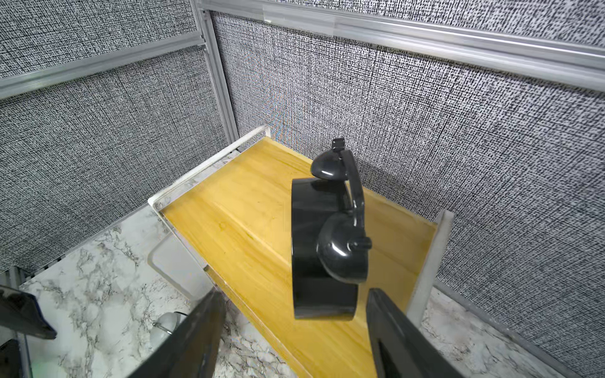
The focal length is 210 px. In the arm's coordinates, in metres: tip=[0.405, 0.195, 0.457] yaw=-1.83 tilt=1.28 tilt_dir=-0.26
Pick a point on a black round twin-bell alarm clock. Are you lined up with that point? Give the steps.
Black round twin-bell alarm clock: pixel (323, 235)
Where the gripper would land if lowered vertically: (295, 356)
Offset right in the image ≈ 0.017 m
Offset up in the image ≈ 0.042 m
Image right, in the arm's axes = (cos(yaw), sin(yaw)) = (cos(-1.83), sin(-1.83)) = (-0.256, -0.967)
Image up, in the arm's axes = (-sin(yaw), cos(yaw)) = (0.967, -0.256)
Move = offset right · image right + offset up · image up = 0.017 · (-0.256, -0.967) + 0.042 · (0.967, -0.256) = (0.036, -0.027) m
New position = tip + move = (0.405, 0.195) + (0.036, -0.027) = (0.441, 0.168) m
Length of the move = √(0.036² + (-0.027)²) = 0.045 m
Lined up (within 0.02 m)? 0.045 ≥ 0.02, so no
